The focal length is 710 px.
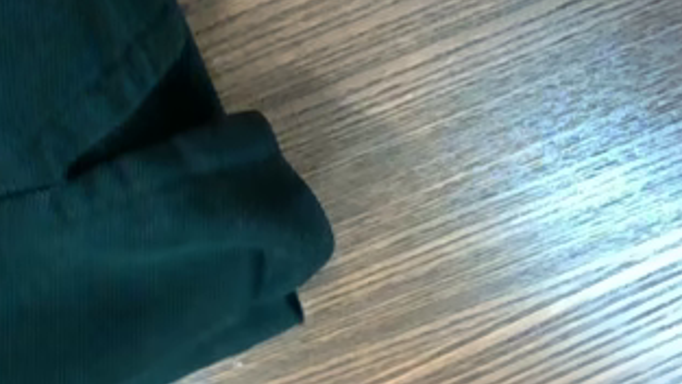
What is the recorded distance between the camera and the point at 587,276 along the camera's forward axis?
0.676 feet

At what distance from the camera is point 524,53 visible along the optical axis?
176 mm

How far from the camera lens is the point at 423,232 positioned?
7.44 inches

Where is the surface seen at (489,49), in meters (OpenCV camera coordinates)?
(0.035, -0.034, 0.173)

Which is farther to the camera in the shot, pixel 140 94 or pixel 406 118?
pixel 406 118

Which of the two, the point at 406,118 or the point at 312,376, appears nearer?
the point at 406,118

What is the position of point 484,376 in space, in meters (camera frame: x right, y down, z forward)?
(0.042, 0.055, 0.213)

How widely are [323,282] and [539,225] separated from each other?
61mm

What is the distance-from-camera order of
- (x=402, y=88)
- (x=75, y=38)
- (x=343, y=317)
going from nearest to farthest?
1. (x=75, y=38)
2. (x=402, y=88)
3. (x=343, y=317)

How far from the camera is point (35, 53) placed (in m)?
0.143

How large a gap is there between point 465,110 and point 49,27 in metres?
0.099

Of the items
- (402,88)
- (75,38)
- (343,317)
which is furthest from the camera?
(343,317)

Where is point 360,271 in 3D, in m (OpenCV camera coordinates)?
(0.005, 0.021, 0.190)

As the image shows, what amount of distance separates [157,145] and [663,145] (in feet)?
0.434

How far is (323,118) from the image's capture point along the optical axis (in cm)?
17.1

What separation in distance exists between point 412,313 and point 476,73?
68 millimetres

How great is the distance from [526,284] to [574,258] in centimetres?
1.5

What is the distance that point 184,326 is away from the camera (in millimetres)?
170

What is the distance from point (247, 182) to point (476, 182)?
0.062 meters

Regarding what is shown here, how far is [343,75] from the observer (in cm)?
16.8

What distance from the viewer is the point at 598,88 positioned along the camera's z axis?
183mm

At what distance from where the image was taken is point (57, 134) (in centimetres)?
15.0

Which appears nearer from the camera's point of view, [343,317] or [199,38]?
[199,38]
